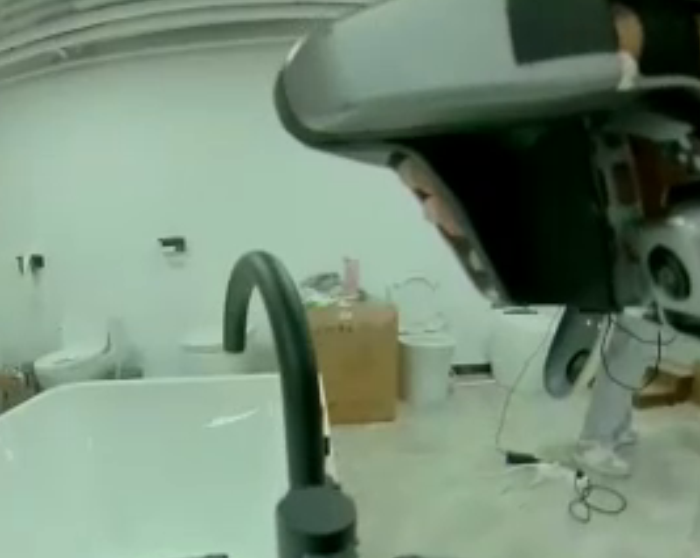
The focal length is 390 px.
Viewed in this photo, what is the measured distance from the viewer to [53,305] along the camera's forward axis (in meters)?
2.454

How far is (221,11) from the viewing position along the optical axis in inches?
88.32

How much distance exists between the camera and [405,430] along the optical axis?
6.240ft

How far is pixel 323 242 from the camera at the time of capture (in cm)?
275.0

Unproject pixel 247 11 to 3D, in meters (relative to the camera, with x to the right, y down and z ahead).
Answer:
(-0.599, -1.686, 2.281)

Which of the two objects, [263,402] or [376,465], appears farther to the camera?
[376,465]

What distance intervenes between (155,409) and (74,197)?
2.315m

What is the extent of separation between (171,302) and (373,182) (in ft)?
5.346

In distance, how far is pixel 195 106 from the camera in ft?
8.548

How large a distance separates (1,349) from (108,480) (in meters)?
2.447

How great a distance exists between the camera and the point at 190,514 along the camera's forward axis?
0.869m

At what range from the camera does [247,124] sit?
2.661 m

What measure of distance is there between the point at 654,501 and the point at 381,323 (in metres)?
1.440

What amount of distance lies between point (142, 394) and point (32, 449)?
0.313 meters

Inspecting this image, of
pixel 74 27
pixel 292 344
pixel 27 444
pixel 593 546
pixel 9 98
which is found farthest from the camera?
pixel 9 98

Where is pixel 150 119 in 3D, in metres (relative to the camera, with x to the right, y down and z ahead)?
(-1.348, -1.157, 2.560)

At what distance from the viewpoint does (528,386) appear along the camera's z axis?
8.039 feet

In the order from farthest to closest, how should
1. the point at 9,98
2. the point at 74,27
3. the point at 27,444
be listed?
the point at 9,98 > the point at 74,27 > the point at 27,444

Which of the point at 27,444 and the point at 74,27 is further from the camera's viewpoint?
the point at 74,27

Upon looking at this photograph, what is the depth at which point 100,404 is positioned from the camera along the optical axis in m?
0.909

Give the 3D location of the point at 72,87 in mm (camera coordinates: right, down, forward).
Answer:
(-1956, -1481, 2461)

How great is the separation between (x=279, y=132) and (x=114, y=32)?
1272 mm

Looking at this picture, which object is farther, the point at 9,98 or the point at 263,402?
the point at 9,98
